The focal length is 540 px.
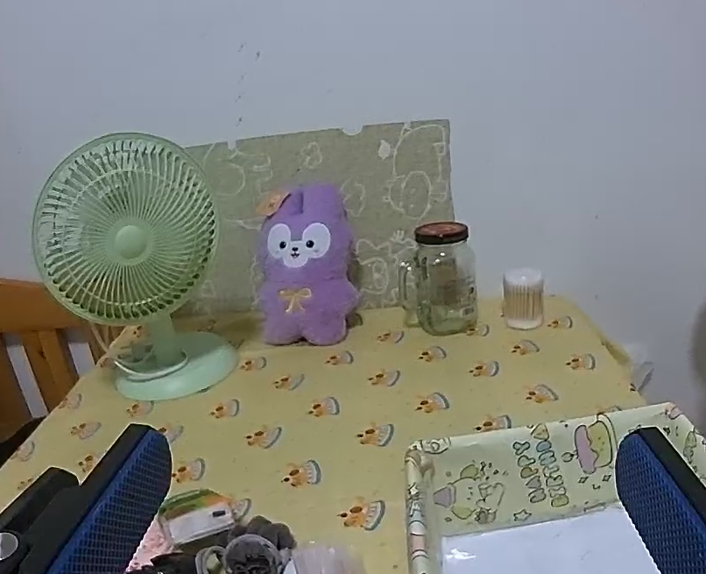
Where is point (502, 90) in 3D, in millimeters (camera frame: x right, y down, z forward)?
(211, -281, 716)

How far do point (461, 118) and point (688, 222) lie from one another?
41.8 cm

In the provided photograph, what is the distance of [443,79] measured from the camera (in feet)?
2.353

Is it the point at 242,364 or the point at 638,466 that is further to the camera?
the point at 242,364

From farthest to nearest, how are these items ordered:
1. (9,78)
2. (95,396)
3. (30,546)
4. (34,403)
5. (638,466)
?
(34,403), (9,78), (95,396), (638,466), (30,546)

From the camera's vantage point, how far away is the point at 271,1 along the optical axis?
27.16 inches

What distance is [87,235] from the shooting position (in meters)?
0.516

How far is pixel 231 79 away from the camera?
2.396ft

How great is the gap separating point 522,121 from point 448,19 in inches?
7.19

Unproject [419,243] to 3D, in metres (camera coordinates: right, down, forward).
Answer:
(0.085, -0.056, 0.692)

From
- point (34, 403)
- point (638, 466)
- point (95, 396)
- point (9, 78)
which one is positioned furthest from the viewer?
point (34, 403)

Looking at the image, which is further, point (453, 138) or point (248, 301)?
point (248, 301)

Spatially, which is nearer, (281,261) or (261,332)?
(281,261)

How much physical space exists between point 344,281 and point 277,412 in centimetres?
22.3

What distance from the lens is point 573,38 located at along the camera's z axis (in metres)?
0.682

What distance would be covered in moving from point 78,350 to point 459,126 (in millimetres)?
746

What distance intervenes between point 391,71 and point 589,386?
1.621 feet

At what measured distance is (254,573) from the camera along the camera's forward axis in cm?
33.1

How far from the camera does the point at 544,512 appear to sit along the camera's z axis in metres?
0.349

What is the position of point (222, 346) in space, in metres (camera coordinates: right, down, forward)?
(-0.178, 0.080, 0.714)

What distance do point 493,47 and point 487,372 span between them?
45.2 cm

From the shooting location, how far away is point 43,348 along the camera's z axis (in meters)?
0.864

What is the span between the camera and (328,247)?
0.719 m
